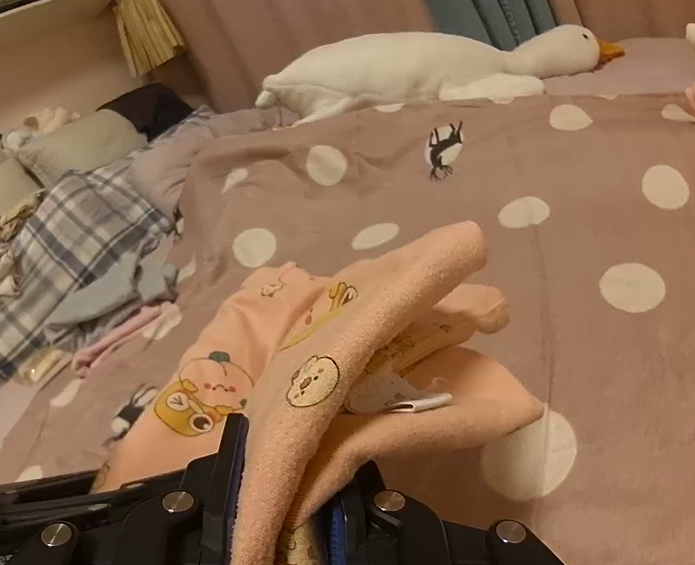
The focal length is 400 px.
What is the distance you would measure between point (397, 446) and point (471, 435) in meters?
0.026

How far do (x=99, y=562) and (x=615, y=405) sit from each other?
0.915ft

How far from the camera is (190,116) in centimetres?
133.6

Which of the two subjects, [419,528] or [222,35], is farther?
[222,35]

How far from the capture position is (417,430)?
0.315 ft

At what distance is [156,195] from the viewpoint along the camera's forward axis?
37.83 inches

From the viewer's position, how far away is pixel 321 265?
21.05 inches

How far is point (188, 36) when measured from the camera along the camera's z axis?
139.7cm

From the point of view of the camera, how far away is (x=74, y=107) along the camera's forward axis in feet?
4.090

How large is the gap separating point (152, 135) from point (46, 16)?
773 mm

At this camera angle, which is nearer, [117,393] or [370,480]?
[370,480]

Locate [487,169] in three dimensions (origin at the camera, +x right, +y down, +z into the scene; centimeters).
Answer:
(19.7, -15.8, 52.5)

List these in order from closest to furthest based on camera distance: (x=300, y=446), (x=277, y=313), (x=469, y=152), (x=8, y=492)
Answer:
(x=300, y=446) → (x=8, y=492) → (x=277, y=313) → (x=469, y=152)

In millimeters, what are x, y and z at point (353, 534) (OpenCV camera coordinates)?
(3, 49, 69)

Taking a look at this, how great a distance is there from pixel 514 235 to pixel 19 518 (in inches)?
18.81

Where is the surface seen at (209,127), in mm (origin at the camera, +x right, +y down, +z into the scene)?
(-388, -466, 1078)

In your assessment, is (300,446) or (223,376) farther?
(223,376)

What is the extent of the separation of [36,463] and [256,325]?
41.2cm

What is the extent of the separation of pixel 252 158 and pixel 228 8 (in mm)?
1091

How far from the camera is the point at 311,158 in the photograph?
0.644m

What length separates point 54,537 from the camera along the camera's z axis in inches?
1.99

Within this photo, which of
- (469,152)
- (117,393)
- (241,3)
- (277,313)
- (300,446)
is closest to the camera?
(300,446)

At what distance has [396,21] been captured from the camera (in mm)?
1142
